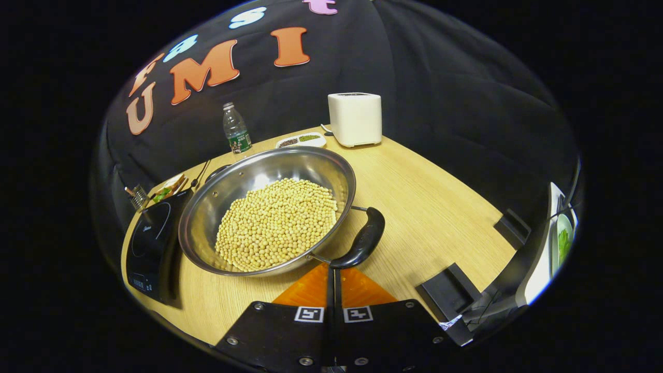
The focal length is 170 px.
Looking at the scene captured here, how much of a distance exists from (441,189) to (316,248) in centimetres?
25.8

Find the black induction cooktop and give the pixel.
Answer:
(152, 240)

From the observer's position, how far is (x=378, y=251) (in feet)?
0.609

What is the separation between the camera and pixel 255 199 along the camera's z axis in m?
0.275

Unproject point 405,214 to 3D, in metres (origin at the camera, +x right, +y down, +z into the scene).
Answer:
(0.111, 0.041, 0.228)

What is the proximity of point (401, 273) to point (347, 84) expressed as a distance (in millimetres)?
861

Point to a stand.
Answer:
[466,306]

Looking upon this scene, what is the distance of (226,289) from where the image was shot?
149mm

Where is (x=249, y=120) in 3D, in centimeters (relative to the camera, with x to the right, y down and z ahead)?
(-37.3, -36.1, 61.9)

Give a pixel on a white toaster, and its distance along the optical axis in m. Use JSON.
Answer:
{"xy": [355, 119], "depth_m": 0.384}

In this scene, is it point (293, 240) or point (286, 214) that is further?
point (286, 214)

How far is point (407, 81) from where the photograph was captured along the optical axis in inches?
23.72

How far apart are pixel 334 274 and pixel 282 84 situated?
0.793 meters

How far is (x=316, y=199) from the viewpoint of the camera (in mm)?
259

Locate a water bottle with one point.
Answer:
(236, 129)

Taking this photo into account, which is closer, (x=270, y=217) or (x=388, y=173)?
(x=270, y=217)

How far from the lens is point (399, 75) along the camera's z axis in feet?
2.025

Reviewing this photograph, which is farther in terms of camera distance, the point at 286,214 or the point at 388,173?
the point at 388,173

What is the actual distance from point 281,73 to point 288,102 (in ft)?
0.576

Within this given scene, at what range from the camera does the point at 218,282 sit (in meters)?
0.157

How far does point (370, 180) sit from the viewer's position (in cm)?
31.5

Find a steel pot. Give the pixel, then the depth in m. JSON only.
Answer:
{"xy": [243, 181], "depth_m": 0.291}
